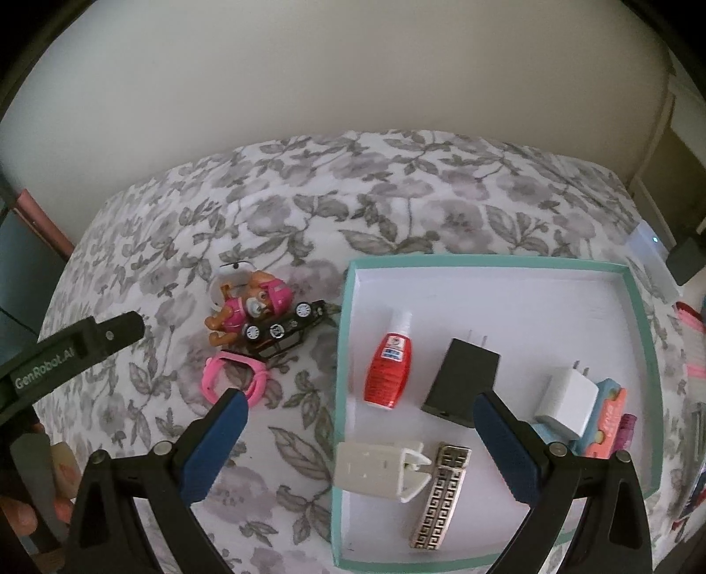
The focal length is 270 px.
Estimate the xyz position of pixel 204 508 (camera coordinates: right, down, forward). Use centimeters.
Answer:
(-13.5, 17.3, 16.2)

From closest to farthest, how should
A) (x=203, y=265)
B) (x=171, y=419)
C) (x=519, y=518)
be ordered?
(x=519, y=518) → (x=171, y=419) → (x=203, y=265)

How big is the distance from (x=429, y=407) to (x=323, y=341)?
100 mm

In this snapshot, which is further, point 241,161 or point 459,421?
point 241,161

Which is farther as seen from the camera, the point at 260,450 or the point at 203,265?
the point at 203,265

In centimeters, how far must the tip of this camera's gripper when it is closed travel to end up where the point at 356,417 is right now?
6.9

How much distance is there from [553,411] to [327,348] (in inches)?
7.00

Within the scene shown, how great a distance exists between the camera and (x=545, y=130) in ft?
0.975

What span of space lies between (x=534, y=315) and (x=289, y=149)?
393mm

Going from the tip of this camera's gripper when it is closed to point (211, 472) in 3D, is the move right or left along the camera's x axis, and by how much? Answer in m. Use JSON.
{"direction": "left", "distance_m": 0.049}

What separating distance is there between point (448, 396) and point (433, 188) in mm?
225

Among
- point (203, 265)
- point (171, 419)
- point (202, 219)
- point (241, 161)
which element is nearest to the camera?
point (171, 419)

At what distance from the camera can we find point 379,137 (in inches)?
13.23

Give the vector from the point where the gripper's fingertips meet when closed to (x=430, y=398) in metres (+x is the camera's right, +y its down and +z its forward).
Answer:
(0.044, 0.017, 0.029)

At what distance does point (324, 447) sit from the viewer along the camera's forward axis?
18.1cm

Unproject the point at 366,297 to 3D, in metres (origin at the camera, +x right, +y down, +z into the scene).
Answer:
(0.007, -0.011, 0.225)

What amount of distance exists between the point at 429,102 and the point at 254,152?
29.4 cm

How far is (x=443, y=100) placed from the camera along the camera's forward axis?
0.313 m

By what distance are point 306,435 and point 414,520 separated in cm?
10.2

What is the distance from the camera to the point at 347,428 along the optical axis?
7.11 inches

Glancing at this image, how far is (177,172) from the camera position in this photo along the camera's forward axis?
41.6 centimetres

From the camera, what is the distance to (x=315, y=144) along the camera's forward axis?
0.351 metres

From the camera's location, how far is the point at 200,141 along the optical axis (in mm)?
404

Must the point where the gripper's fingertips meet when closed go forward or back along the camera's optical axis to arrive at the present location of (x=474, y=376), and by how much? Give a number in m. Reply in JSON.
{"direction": "forward", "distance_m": 0.030}

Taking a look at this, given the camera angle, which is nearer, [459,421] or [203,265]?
[459,421]

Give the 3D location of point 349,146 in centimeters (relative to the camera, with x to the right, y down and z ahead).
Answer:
(-1.1, -23.3, 33.4)

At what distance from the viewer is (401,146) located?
0.320 metres
